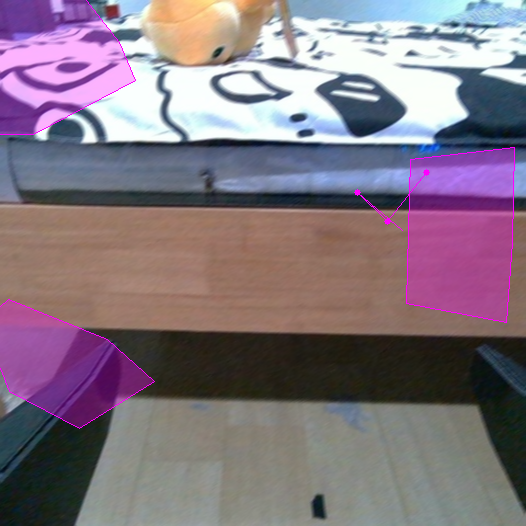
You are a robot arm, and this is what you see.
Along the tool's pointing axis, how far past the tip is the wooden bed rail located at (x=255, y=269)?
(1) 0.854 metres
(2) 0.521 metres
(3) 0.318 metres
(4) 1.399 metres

3

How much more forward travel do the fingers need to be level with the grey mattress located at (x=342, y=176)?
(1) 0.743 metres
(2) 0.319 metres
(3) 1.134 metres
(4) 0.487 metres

2

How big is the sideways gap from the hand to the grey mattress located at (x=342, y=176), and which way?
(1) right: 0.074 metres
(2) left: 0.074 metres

1

